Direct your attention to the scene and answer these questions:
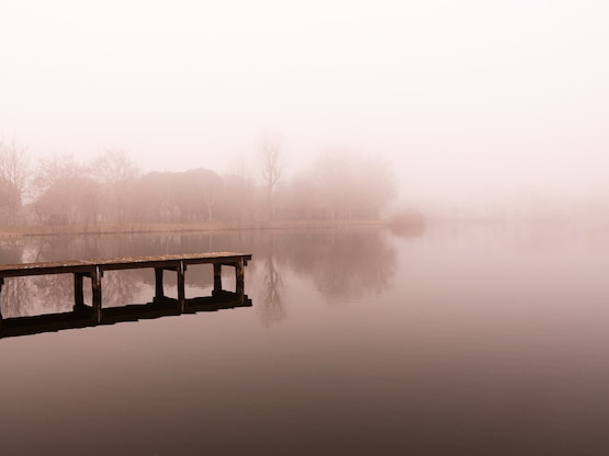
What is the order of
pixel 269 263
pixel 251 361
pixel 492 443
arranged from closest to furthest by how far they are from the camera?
pixel 492 443 → pixel 251 361 → pixel 269 263

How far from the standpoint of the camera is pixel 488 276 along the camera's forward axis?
97.5 feet

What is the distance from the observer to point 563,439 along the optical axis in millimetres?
8507

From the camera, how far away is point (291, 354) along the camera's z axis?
44.3ft

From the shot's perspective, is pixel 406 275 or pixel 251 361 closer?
pixel 251 361

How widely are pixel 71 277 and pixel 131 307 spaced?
11400 millimetres

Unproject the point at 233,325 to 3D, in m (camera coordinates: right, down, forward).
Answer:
(-2.55, 3.47, 17.30)

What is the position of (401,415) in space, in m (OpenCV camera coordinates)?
(1.84, 3.59, 9.34)

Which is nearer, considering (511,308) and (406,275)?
(511,308)

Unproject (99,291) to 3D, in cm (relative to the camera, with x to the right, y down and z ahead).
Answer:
(-837, 258, 1961)

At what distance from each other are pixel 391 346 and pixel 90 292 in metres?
16.9

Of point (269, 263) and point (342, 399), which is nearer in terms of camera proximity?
point (342, 399)

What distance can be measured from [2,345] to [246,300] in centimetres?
986

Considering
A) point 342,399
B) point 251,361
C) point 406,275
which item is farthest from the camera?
point 406,275

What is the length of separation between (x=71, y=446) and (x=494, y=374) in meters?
9.32

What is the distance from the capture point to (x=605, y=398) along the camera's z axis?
34.0 feet

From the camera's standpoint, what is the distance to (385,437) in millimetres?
8452

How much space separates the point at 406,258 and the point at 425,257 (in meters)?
2.12

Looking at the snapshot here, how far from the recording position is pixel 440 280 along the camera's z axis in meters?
28.5

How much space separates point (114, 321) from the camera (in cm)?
1773

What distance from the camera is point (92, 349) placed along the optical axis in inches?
557

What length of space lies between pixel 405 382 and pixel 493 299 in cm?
1262

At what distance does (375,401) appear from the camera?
10.0 metres
